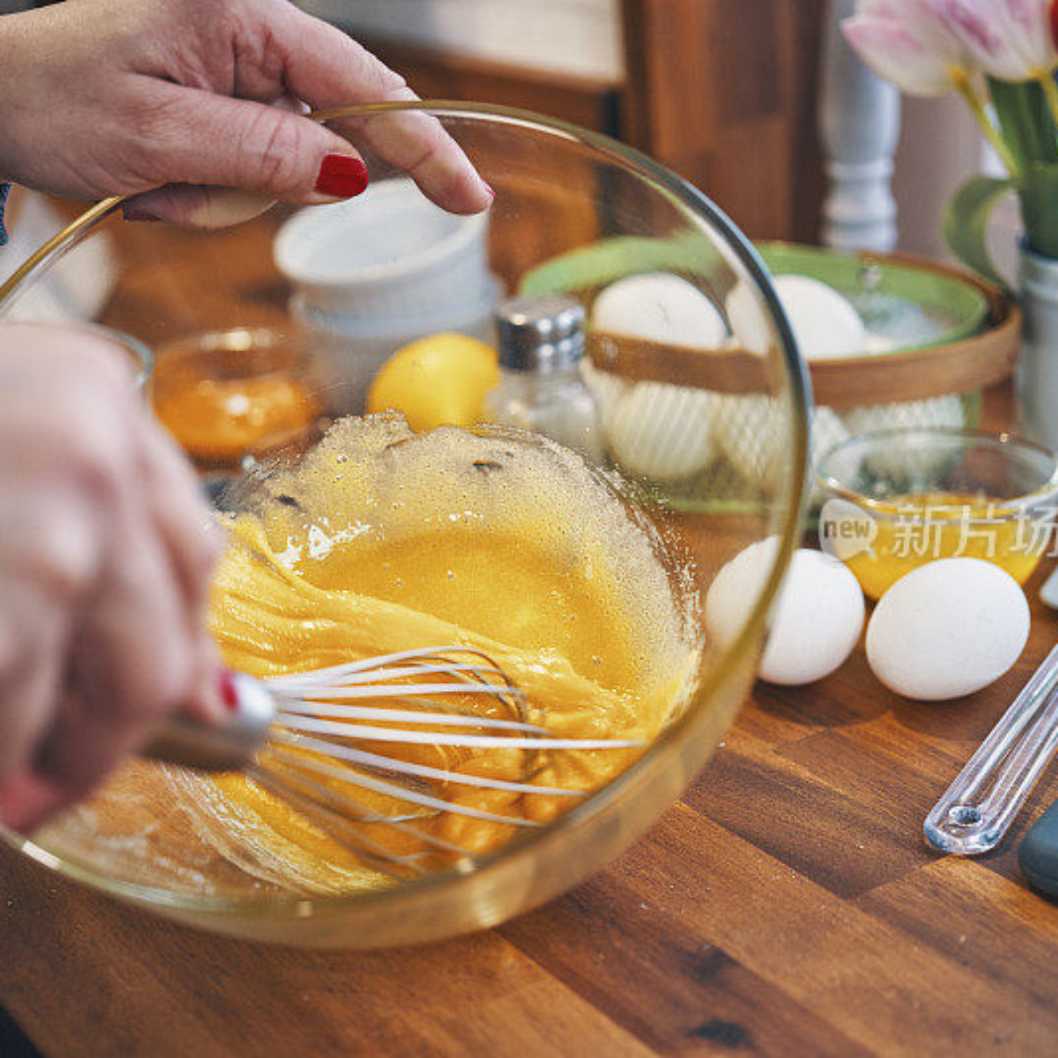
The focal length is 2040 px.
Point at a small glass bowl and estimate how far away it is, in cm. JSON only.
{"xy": [938, 502], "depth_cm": 82.4}
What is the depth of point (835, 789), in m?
0.702
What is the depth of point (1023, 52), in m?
0.809
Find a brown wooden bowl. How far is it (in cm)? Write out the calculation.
Position in the image: (837, 373)
Edges: (595, 365), (1019, 349)
Apparent span = √((1019 − 595)² + (365 − 349)²) = 424 px
True span ≈ 17.3 cm
Depth = focal length × true span ÷ apparent span = 2040 × 17.3 ÷ 424 = 83.2 cm
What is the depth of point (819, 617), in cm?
74.4
